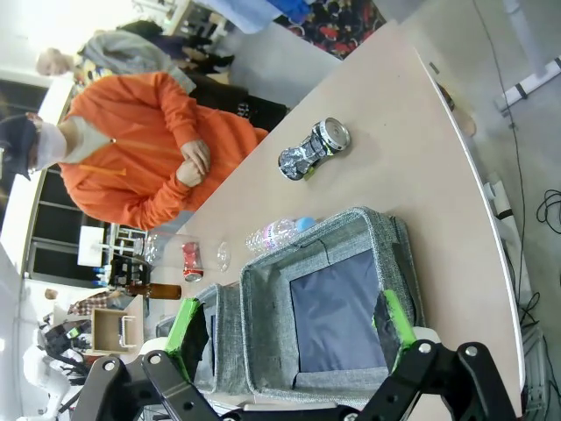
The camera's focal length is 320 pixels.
[request] So how far away from us is the surface at (x=522, y=105) in this picture (inches)?
[reply] 35.9
[request] how about the surface at (x=256, y=204), is it farther than 45 inches from the camera
Return a boolean.
[reply] False
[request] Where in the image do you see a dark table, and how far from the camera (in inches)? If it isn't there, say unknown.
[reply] unknown
[request] Of the Can basket seen at (x=337, y=307) and the surface at (x=301, y=194), which one is farther from the camera? If it isn't there, say unknown.
[reply] surface at (x=301, y=194)
